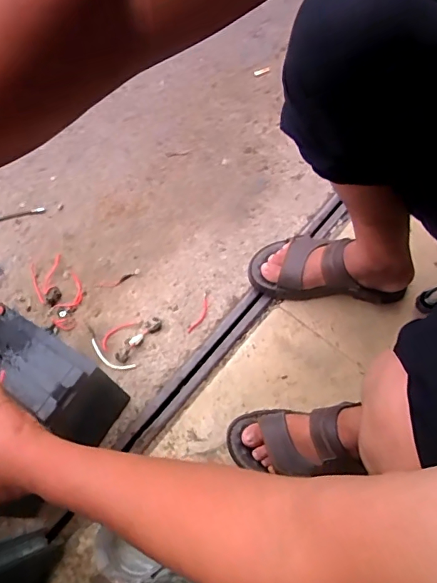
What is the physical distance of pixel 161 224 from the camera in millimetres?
967

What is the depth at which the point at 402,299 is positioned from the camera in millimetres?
812

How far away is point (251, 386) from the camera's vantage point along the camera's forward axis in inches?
30.72

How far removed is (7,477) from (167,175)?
784 mm

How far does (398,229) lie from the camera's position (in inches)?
25.64

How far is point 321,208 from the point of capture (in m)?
0.923

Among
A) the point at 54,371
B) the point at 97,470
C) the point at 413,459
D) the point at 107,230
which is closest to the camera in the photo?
the point at 413,459

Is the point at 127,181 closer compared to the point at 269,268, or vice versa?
the point at 269,268

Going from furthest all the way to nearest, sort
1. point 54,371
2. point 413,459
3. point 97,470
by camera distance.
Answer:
point 54,371
point 97,470
point 413,459

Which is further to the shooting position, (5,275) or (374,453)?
(5,275)

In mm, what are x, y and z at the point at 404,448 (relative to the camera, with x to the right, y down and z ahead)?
(107, 91, 261)

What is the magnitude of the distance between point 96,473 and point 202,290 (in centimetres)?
53.0

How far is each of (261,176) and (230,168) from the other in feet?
0.239

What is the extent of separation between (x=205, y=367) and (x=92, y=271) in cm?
32.6

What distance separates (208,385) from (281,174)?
0.492 m

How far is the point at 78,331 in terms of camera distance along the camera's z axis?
0.867 meters

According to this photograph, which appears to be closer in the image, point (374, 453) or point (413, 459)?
point (413, 459)

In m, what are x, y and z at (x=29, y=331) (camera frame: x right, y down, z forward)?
(-0.297, 0.063, 0.707)

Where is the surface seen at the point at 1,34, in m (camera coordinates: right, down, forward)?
(-0.098, -0.116, 0.203)

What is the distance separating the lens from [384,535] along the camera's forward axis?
0.227 m

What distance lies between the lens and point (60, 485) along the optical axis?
1.235 feet

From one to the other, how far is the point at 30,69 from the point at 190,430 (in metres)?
0.643

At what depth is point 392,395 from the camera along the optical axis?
275 millimetres
